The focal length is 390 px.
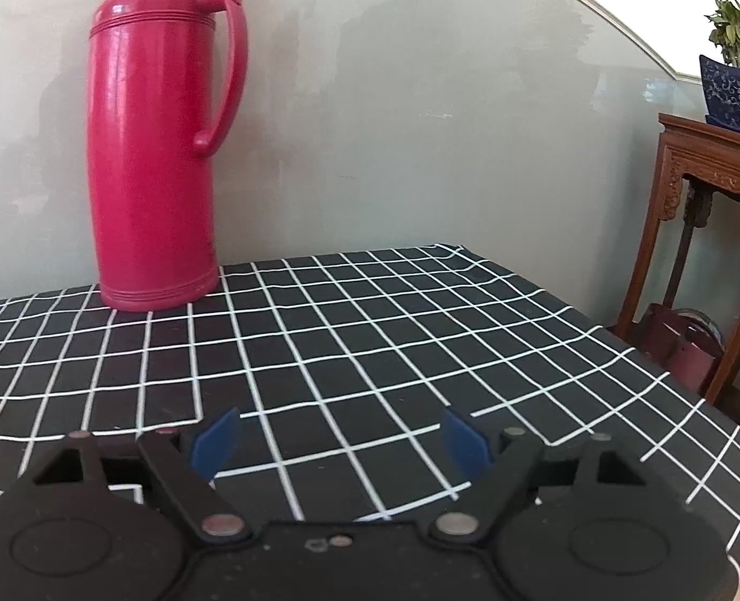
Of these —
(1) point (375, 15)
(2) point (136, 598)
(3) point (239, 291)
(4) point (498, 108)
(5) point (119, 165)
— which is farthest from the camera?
(4) point (498, 108)

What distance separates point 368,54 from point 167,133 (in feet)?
0.966

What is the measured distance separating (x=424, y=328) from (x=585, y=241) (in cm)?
63.6

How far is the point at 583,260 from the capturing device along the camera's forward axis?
809 millimetres

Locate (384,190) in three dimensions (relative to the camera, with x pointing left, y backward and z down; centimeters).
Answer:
(-2.1, -53.5, -15.2)

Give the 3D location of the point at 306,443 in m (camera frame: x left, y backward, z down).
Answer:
(0.035, -0.211, 0.080)

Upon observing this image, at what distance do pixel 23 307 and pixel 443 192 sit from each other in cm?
57.8

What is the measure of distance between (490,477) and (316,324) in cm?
27.8

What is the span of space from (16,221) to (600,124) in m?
1.021

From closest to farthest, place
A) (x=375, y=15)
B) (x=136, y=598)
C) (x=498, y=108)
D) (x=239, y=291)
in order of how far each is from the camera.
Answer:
1. (x=136, y=598)
2. (x=239, y=291)
3. (x=375, y=15)
4. (x=498, y=108)

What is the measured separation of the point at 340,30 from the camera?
0.420 meters

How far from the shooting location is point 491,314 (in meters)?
0.384

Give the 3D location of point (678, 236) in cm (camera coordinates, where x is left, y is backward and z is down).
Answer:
(-97.1, -95.5, -20.9)

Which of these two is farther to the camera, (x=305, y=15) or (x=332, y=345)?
(x=305, y=15)

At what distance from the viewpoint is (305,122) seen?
0.453 metres

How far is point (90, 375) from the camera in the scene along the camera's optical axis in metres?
0.235

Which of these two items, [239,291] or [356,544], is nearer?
[356,544]

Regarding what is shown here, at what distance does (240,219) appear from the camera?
1.522 ft

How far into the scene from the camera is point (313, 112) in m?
0.452

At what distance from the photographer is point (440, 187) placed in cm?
57.3

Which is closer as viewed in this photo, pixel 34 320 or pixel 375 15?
pixel 34 320

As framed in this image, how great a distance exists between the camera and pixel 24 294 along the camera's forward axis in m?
0.355

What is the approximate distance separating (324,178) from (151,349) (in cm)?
31.2
